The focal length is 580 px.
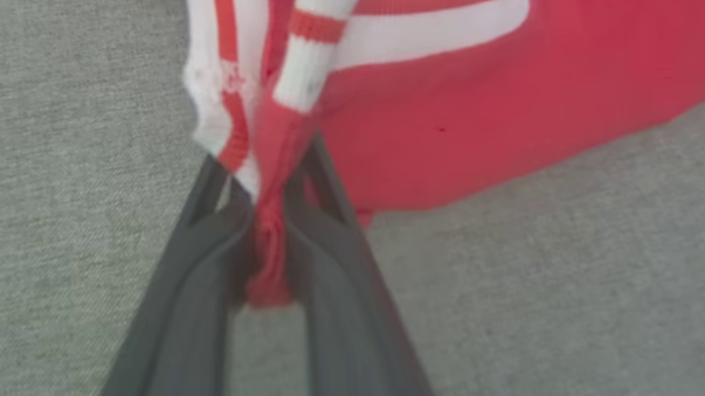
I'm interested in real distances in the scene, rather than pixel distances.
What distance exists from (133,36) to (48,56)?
0.03m

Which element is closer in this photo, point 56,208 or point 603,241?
point 56,208

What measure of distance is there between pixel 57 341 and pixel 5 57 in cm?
8.1

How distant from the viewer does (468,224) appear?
16.1cm

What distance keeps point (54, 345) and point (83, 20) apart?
0.09 meters

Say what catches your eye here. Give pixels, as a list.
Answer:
- pinched cloth (278, 157)

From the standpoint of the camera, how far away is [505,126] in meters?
0.17

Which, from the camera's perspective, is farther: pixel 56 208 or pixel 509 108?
pixel 509 108

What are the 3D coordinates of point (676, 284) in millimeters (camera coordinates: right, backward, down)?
(86, -167, 22)

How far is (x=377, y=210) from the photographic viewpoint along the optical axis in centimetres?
15.8

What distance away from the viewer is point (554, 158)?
0.551 feet

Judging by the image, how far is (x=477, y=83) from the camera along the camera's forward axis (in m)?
0.16

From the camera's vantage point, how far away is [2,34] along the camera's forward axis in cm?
15.5

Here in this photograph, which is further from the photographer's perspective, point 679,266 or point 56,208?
point 679,266

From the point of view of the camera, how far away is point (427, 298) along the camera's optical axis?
0.15 m

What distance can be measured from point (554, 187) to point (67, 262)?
0.431ft

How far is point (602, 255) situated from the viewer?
16.5cm

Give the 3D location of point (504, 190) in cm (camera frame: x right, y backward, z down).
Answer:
(4.1, -16.5, -0.2)
